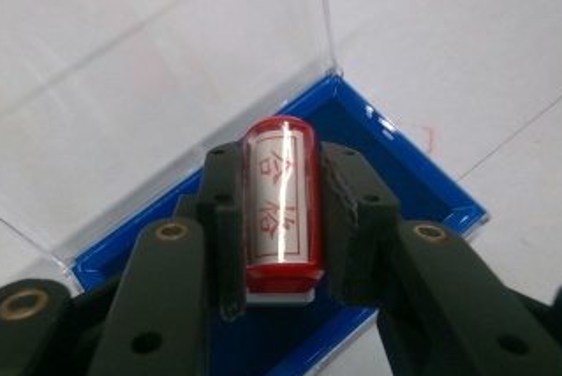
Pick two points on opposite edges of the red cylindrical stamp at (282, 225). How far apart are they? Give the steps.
Real size ~ 4.8 cm
Edges: (277, 117), (286, 291)
Apparent size = sqrt((286 - 277)**2 + (291 - 117)**2) = 174 px
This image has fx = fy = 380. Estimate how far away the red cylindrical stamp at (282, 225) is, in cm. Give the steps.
Distance = focal length * real size / apparent size = 380 * 4.8 / 174 = 10.5 cm
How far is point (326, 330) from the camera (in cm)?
12.9
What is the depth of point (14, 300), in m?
0.06
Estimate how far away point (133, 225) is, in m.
0.14
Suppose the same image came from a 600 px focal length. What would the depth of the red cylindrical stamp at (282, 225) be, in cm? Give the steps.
Distance = focal length * real size / apparent size = 600 * 4.8 / 174 = 16.6 cm
